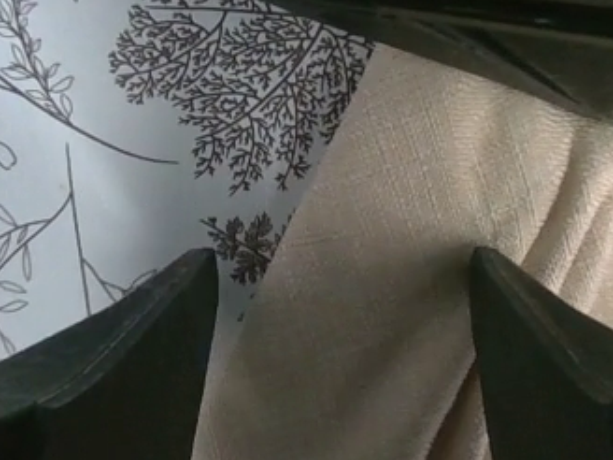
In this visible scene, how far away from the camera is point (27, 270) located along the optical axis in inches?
6.27

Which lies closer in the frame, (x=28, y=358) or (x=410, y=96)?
(x=28, y=358)

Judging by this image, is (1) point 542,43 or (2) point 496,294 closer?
(1) point 542,43

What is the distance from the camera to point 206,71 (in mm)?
148

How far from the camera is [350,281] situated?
15.3cm

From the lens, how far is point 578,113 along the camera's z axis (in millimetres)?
137

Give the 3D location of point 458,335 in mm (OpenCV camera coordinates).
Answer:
(32, 22, 153)

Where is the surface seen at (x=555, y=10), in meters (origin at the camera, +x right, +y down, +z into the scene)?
(0.021, -0.019, 0.060)

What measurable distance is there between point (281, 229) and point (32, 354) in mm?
70

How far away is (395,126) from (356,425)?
0.208ft

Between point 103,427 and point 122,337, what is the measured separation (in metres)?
0.015

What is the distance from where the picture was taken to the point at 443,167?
0.145 meters

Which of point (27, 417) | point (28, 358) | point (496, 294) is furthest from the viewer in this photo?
point (496, 294)

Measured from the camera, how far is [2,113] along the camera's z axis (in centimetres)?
15.1

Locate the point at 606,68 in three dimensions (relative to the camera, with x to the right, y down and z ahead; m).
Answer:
(0.031, -0.017, 0.074)

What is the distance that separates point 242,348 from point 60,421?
84 mm

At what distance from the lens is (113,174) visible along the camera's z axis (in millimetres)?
154

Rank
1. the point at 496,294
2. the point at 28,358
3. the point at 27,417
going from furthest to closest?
the point at 496,294
the point at 28,358
the point at 27,417

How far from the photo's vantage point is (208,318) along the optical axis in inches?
5.75

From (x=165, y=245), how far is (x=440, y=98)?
65 mm

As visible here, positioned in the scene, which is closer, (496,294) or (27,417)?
(27,417)

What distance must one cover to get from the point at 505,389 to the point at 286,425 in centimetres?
5.8

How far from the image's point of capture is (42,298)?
0.161m
